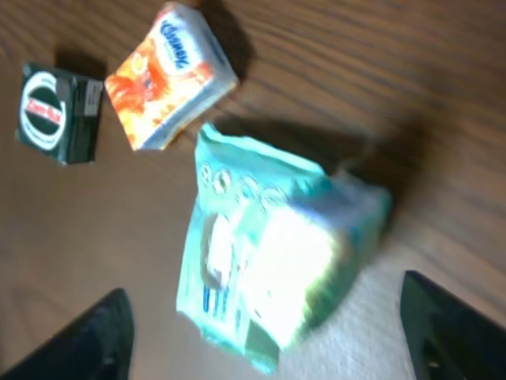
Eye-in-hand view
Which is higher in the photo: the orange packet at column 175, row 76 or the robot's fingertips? the orange packet at column 175, row 76
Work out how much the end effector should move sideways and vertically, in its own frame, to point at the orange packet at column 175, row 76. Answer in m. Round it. left by 0.04 metres and up by 0.03 metres
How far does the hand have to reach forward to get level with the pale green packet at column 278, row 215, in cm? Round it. 4 centimetres
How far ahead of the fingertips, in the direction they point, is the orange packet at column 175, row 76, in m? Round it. 0.13 metres
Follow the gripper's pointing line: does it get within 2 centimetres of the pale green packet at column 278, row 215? yes
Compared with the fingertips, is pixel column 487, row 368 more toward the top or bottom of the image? bottom
